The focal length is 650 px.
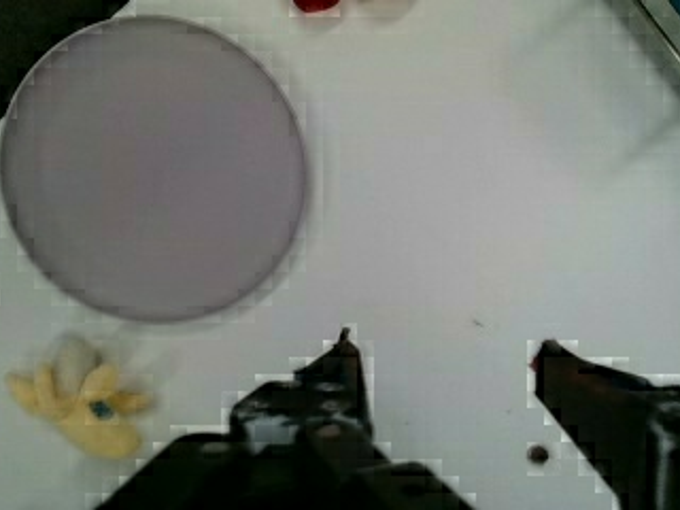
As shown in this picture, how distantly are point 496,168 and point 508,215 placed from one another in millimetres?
41

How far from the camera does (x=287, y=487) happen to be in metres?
0.10

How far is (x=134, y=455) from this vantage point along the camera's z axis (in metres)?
0.54

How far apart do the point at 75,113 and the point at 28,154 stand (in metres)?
0.05

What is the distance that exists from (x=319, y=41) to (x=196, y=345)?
276mm

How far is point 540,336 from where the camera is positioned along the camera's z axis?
0.55 meters

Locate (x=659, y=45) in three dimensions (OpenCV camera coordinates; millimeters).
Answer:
(269, -176, 560)

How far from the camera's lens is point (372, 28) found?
0.56 metres

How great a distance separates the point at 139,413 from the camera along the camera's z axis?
53.9 cm

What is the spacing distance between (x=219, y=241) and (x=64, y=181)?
132 millimetres

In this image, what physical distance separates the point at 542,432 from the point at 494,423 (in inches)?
1.59

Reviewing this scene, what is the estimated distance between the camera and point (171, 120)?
0.53 meters

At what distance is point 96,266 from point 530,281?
0.35 m

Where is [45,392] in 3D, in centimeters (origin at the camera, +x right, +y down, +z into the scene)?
(-23.7, 11.1, 52.7)

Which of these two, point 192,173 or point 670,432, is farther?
point 192,173

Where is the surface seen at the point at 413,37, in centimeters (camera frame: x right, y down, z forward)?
(6.2, -18.5, 55.7)

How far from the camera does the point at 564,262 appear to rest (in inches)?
21.75

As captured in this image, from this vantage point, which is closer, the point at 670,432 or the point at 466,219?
the point at 670,432

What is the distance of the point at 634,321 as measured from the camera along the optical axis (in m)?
0.55

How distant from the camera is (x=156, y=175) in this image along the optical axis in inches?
20.94
